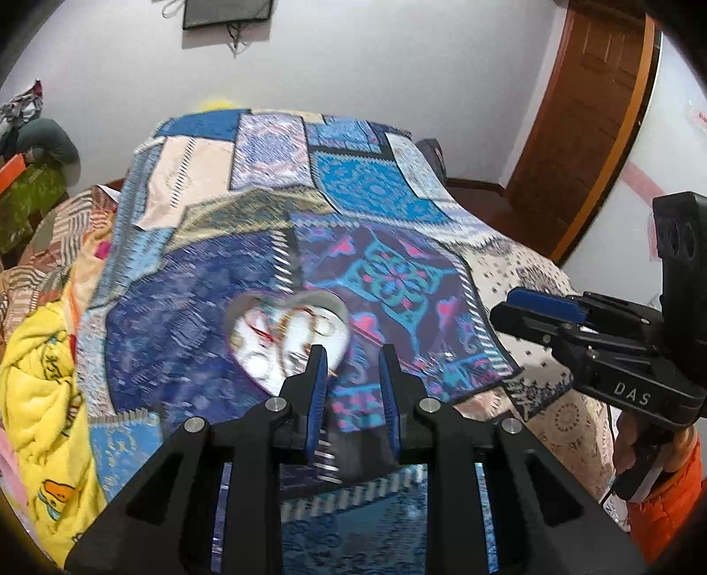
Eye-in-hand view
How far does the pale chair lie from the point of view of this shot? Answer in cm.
No pale chair visible
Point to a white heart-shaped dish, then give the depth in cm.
<287, 338>, 19.5 cm
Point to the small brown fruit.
Small brown fruit not found
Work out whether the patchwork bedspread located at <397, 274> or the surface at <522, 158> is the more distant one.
surface at <522, 158>
